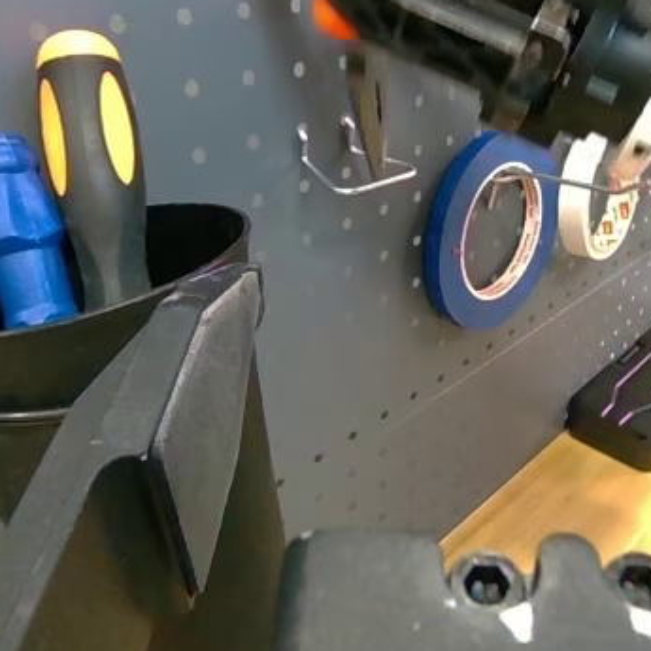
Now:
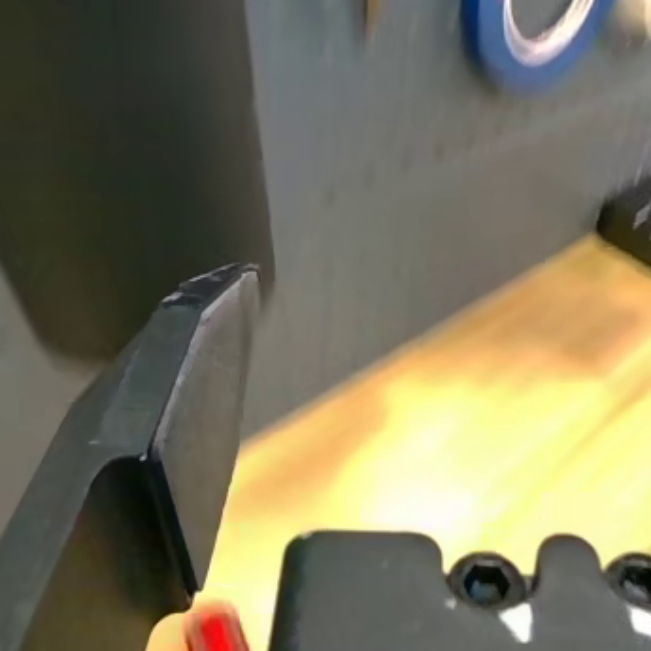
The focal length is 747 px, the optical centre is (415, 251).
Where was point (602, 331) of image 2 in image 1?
[585, 531]
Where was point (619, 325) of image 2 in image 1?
[603, 522]
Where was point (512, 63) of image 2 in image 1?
[472, 304]
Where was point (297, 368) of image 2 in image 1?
hidden
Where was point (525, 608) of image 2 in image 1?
on the gripper
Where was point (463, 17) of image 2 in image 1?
[425, 282]
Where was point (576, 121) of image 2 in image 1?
[535, 338]
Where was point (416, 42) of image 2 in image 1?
[387, 310]
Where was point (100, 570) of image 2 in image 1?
on the gripper
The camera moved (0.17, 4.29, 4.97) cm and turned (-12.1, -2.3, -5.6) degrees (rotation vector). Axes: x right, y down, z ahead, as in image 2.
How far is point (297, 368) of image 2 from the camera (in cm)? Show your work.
In image 1: hidden, so can't triangulate
Depth by eye ≈ 39.6 cm
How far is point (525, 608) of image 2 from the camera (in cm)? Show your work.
In image 1: it moves with the camera, so can't triangulate
Depth by eye ≈ 5.5 cm
